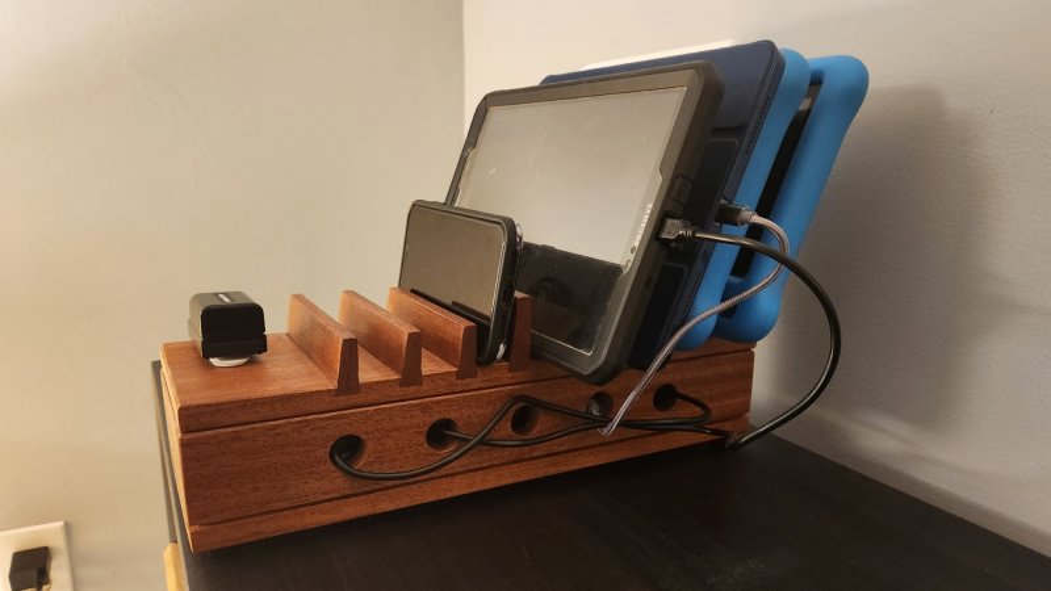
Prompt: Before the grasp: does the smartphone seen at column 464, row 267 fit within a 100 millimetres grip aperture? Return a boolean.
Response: true

